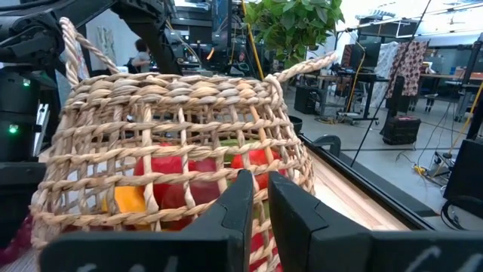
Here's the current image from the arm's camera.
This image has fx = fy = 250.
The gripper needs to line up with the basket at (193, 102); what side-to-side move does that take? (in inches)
Maybe 1.7 in left.

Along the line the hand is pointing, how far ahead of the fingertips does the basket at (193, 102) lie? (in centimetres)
About 7.0 cm, forward only.

